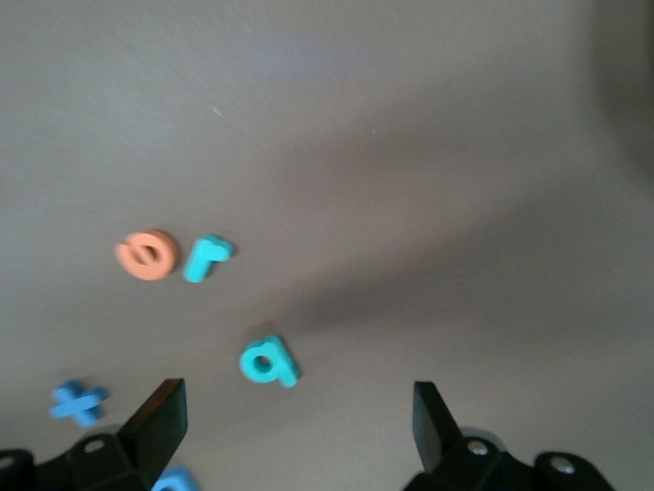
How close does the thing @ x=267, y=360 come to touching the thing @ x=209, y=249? 4.4 centimeters
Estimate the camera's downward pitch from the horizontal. 71°
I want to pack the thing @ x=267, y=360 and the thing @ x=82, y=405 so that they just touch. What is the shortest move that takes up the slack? 8.7 centimeters
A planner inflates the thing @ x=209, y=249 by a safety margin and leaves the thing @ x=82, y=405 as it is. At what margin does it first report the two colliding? 9.7 centimeters
